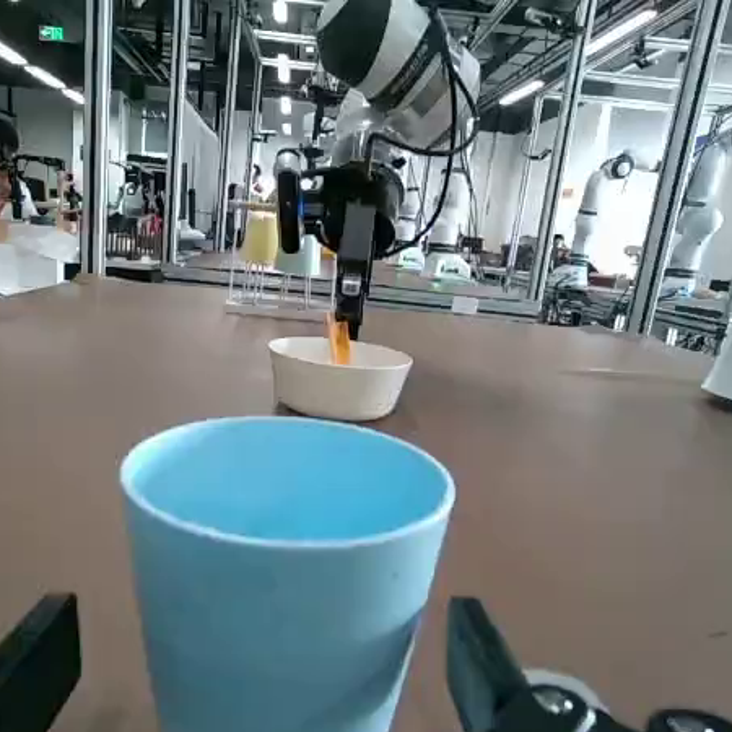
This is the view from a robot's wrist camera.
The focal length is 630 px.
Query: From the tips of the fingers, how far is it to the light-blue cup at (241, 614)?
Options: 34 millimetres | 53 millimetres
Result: 34 millimetres
